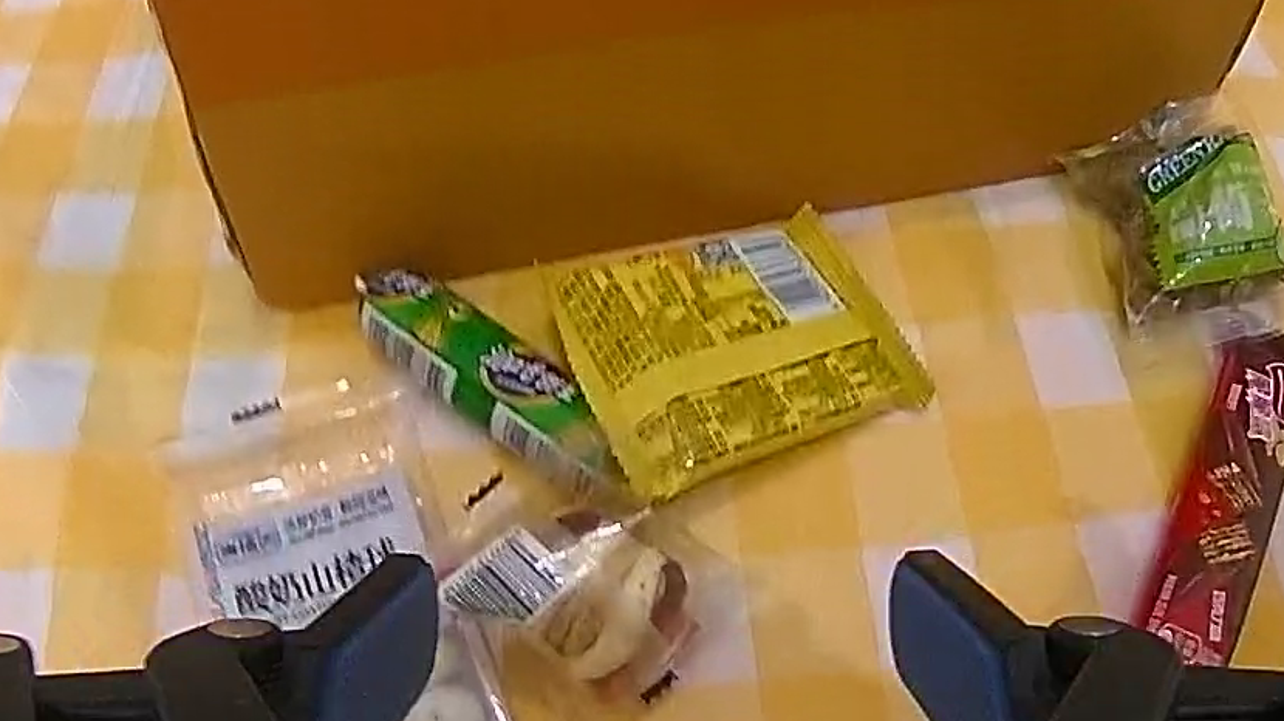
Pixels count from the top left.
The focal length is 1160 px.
Prompt: Which way, left or right in the image, would the green packet @ 412,319 be shoved if the red snack packet @ 1212,550 were pushed straight into it?
Response: left

Prompt: Compared with the yellow packet @ 713,353, which side edge of the frame is the green packet @ 412,319 farther from, right or left?
Response: right

Prompt: If the photo is cropped starting at the lower edge, would the yellow packet @ 713,353 be removed before the red snack packet @ 1212,550?
Response: no

